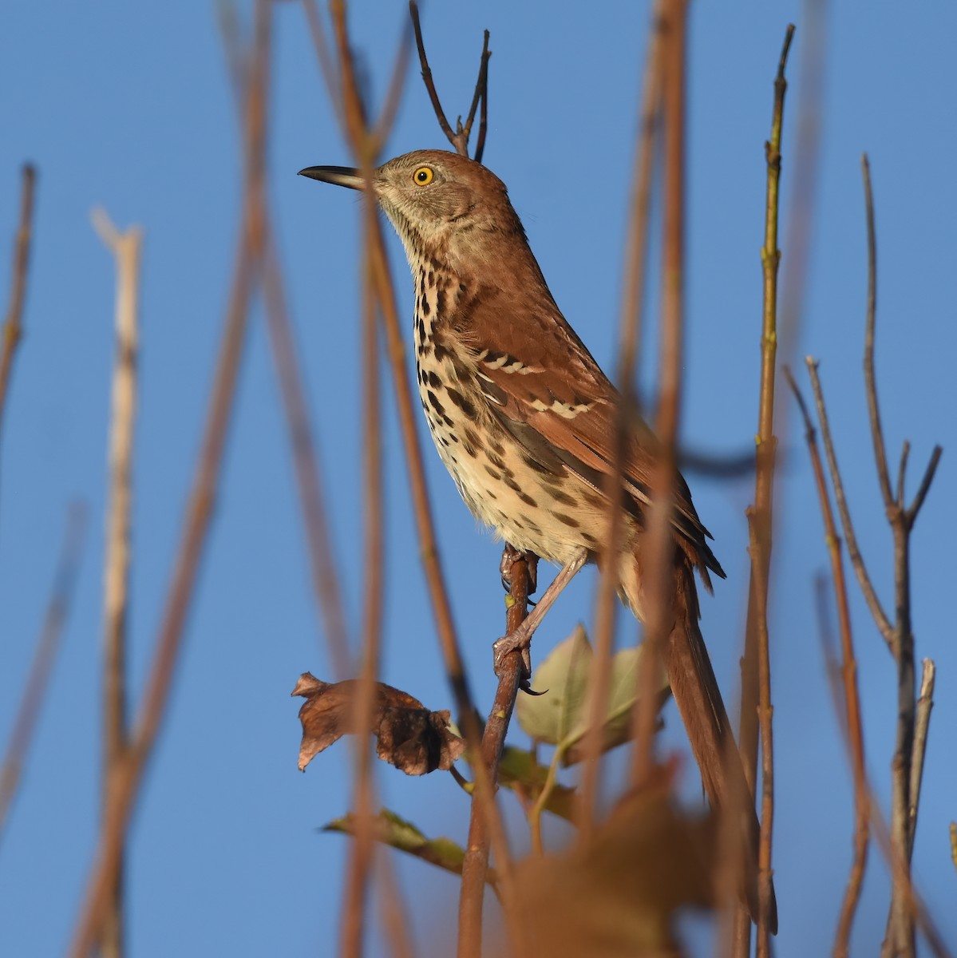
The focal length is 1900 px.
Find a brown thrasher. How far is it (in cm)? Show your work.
Position in the image: (542, 425)
Edges: (398, 161), (772, 920)
Apparent size = √((772 - 398)² + (920 - 161)²) = 846 px
Actual size ≈ 26.0 cm
Distance from the camera = focal length × actual size / apparent size = 1900 × 26.0 / 846 = 58.4 cm
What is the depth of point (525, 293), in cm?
62.8
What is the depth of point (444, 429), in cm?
58.5
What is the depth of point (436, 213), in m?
0.641
